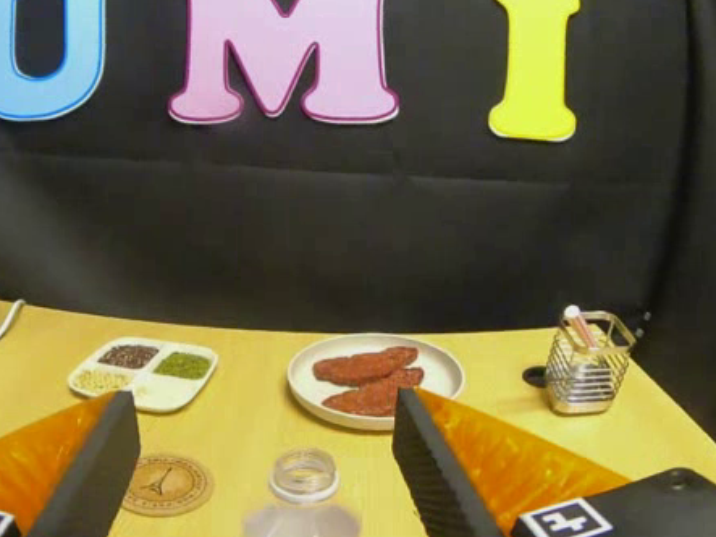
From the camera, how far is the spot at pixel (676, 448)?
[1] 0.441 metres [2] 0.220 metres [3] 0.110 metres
1
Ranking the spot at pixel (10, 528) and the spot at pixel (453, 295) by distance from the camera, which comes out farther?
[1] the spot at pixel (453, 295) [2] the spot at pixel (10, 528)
1
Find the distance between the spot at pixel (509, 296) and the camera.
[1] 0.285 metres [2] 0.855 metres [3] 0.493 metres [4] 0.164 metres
2
